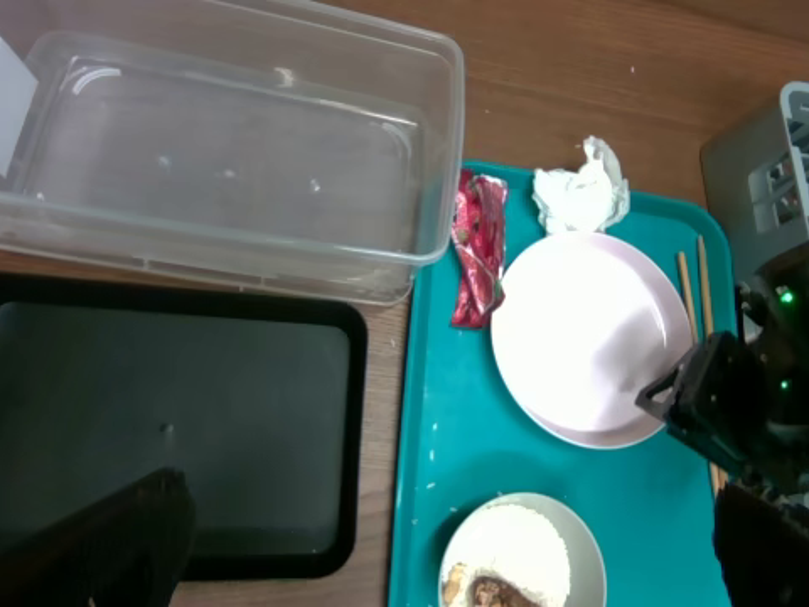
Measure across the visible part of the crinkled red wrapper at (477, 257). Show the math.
Physical size ~ 12.9 cm
Edges: (474, 328), (481, 176)
Size in pixels = sqrt((481 - 474)**2 + (328 - 176)**2) = 152 px
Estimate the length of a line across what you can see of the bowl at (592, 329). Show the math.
Physical size ~ 18.2 cm
Edges: (553, 432), (623, 241)
Size in pixels = sqrt((623 - 553)**2 + (432 - 241)**2) = 203 px
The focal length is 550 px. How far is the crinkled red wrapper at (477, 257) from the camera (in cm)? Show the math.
Distance from the camera = focal length * physical size / size in pixels = 550 * 12.9 / 152 = 46.7 cm
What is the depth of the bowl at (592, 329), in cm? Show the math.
Distance from the camera = focal length * physical size / size in pixels = 550 * 18.2 / 203 = 49.3 cm
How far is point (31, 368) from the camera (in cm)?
37.2
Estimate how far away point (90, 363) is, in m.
0.38
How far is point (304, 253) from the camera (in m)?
0.35
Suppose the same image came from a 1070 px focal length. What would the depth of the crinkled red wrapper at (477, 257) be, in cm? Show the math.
Distance from the camera = focal length * physical size / size in pixels = 1070 * 12.9 / 152 = 90.8 cm
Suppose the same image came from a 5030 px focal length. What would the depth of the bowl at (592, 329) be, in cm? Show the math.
Distance from the camera = focal length * physical size / size in pixels = 5030 * 18.2 / 203 = 451.0 cm
